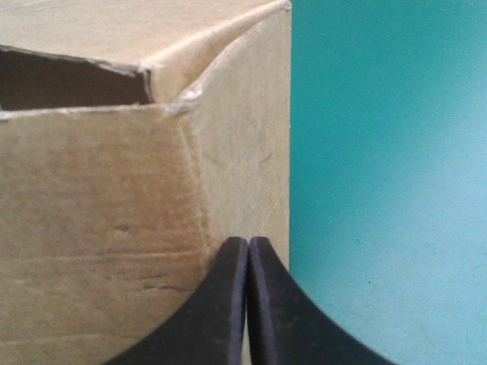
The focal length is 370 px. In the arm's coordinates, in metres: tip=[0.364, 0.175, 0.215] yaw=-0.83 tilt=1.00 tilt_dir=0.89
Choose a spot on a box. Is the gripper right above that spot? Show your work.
Box: at (100, 165)
Going straight down, the gripper lands at: (290, 346)
Error right in the picture: about -0.025 m
Error up in the picture: about 0.007 m
Picture right, in the arm's axes = (cos(yaw), sin(yaw)) = (cos(-0.83), sin(-0.83)) = (0.675, -0.738)
Picture up, in the arm's axes = (-sin(yaw), cos(yaw)) = (0.738, 0.675)
Move = error right * picture right + error up * picture up = -0.025 * (0.675, -0.738) + 0.007 * (0.738, 0.675) = (-0.012, 0.023) m
New position = tip + move = (0.364, 0.175) + (-0.012, 0.023) = (0.352, 0.198) m
Length of the move = sqrt((-0.012)^2 + 0.023^2) = 0.026 m
Lined up (within 0.02 m)? 0.026 >= 0.02, so no
